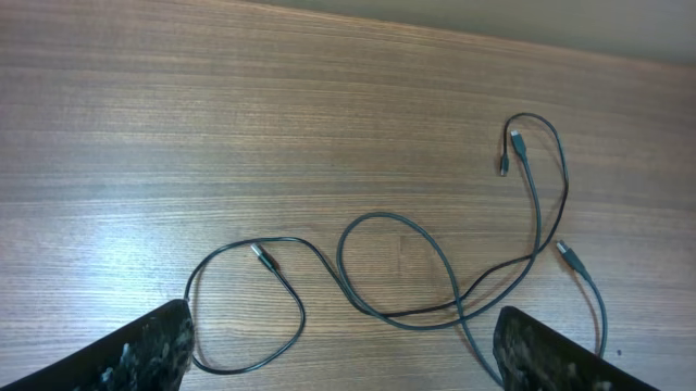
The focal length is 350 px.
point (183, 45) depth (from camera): 395 millimetres
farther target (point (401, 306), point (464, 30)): Point (464, 30)
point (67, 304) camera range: 302 millimetres
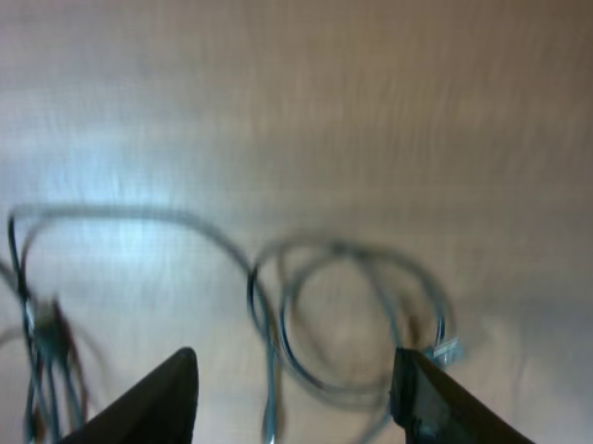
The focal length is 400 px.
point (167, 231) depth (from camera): 243 millimetres
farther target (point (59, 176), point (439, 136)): Point (59, 176)
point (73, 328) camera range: 258 millimetres
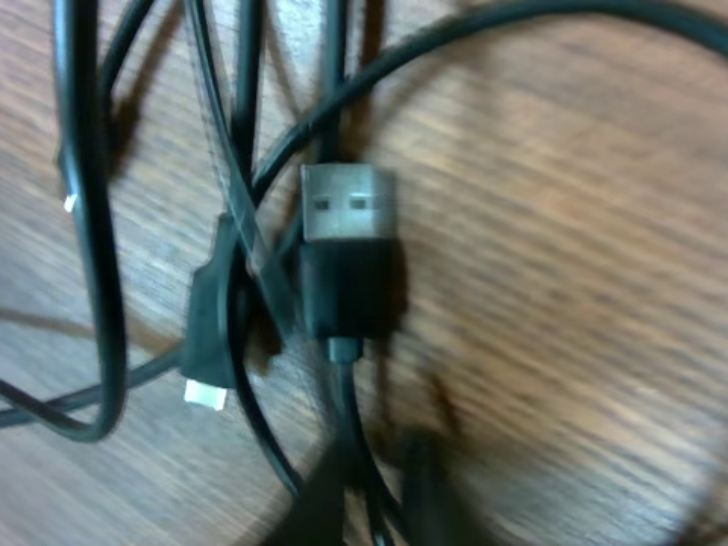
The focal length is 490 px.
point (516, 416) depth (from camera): 87 millimetres
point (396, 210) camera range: 86 millimetres
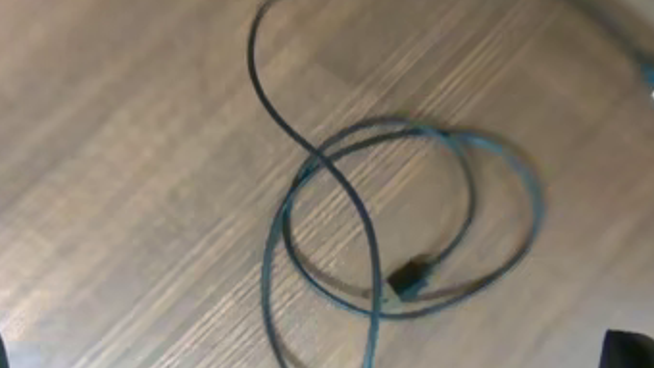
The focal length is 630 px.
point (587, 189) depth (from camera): 333 millimetres
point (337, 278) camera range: 331 millimetres
